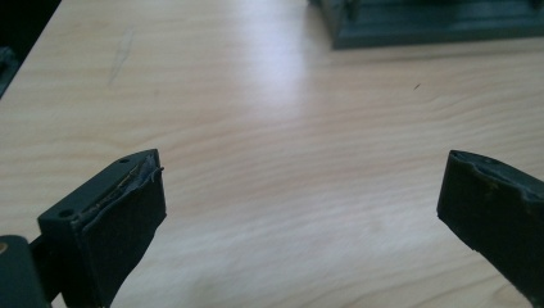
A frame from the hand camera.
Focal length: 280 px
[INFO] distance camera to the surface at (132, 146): 187 mm.
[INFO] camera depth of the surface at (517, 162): 187 mm.
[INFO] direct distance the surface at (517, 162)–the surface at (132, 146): 261 mm.
